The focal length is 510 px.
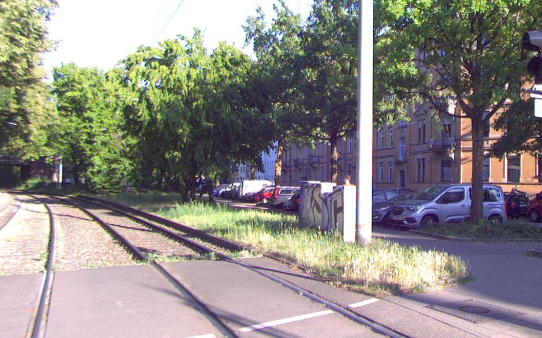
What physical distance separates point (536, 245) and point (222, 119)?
18055 mm

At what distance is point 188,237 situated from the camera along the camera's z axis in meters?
15.4

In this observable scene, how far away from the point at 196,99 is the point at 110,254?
16.8m

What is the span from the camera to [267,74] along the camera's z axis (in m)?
28.0

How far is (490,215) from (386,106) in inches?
491

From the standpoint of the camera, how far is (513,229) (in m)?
14.8

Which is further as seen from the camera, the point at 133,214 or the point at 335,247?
the point at 133,214

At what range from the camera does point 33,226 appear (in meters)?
20.2

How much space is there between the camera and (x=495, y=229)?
13981 mm

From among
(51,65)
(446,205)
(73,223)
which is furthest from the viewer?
(51,65)

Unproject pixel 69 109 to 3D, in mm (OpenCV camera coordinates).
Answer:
(-21332, -6081, 58310)

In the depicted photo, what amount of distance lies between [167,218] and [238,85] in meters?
11.0

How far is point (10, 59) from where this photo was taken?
2285 cm

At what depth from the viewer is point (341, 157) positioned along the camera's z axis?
68554 millimetres

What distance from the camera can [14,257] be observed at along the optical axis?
469 inches

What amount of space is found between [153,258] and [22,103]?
4247 centimetres

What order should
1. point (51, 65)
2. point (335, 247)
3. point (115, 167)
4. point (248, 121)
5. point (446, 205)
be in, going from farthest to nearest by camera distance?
point (115, 167) → point (51, 65) → point (248, 121) → point (446, 205) → point (335, 247)

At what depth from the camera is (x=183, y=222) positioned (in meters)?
18.8

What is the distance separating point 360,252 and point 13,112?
1848 inches

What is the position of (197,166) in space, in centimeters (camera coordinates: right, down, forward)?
(-432, -12, 3135)

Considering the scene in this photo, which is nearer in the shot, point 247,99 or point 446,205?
point 446,205

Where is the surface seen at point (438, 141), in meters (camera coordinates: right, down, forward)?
(15.10, -2.42, 44.36)
